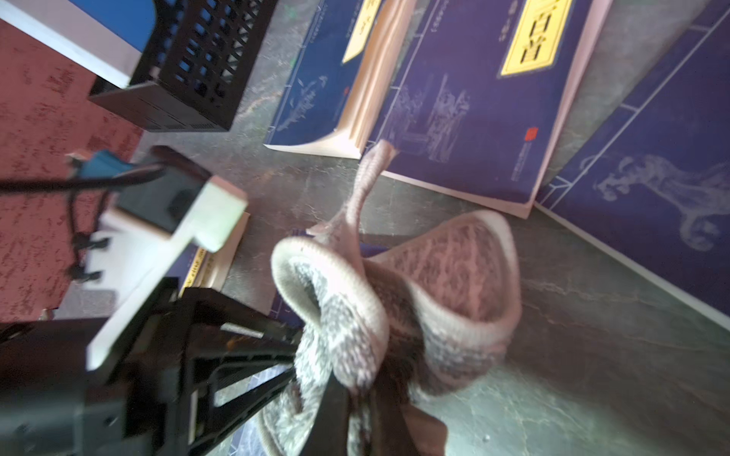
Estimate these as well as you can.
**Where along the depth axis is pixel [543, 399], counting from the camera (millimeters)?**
Approximately 139 millimeters.

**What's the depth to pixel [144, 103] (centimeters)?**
Maybe 36.1 centimeters.

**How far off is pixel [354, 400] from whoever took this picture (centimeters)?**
Around 7.4 centimeters.

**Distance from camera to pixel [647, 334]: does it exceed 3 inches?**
yes

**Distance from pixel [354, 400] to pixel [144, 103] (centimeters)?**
Looks like 47.7 centimeters.

